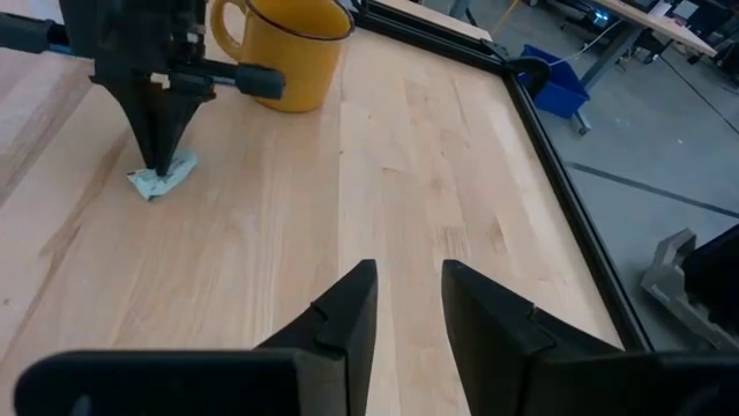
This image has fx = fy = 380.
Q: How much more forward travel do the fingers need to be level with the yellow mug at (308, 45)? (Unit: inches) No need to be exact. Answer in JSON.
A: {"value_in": 11}
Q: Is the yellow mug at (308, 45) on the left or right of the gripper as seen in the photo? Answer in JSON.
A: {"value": "left"}
